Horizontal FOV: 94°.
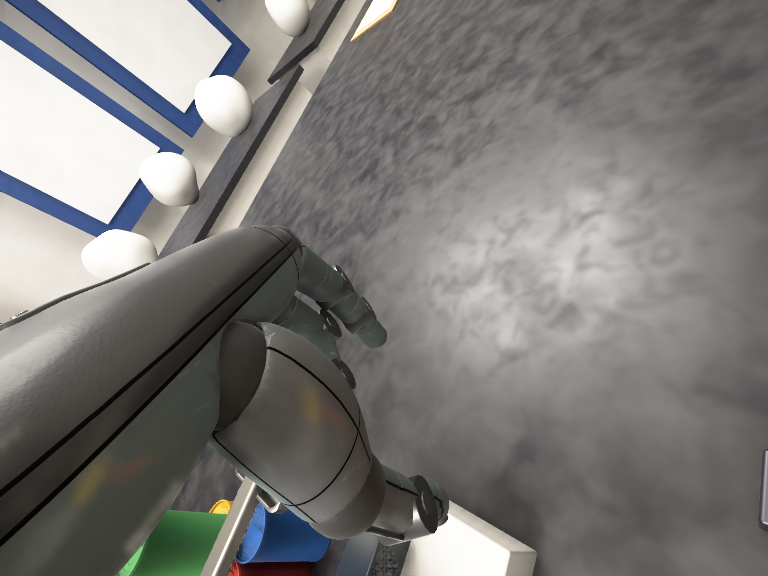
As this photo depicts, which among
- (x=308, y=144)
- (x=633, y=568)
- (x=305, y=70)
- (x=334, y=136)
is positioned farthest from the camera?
(x=305, y=70)

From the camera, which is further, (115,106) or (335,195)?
(115,106)

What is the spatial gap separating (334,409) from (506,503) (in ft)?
0.924

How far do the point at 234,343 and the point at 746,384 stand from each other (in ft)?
1.063

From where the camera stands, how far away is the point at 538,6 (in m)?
0.621

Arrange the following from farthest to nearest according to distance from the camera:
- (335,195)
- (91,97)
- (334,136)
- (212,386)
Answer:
(91,97) → (334,136) → (335,195) → (212,386)

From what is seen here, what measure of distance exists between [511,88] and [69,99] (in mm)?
3391

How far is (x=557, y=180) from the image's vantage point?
422 mm

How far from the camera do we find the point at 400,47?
97.1cm

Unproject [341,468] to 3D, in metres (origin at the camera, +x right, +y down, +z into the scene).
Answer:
(-0.011, 0.048, 0.095)

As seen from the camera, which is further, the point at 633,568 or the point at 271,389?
the point at 633,568

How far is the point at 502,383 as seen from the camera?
35.2cm

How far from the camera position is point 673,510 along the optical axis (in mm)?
236

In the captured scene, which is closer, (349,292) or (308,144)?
(349,292)

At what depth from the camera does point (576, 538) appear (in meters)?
0.262

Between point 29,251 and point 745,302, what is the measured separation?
3.922 m

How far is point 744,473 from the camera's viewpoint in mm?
224

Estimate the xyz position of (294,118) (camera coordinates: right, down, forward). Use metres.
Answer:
(-0.553, -1.048, 2.224)

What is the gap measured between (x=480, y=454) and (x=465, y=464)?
18 mm

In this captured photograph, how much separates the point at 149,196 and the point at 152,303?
3570 mm

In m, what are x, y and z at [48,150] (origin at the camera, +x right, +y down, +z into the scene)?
(-2.378, -0.975, 2.551)

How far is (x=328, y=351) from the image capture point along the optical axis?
17.7 centimetres

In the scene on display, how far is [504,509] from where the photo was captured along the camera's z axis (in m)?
0.300
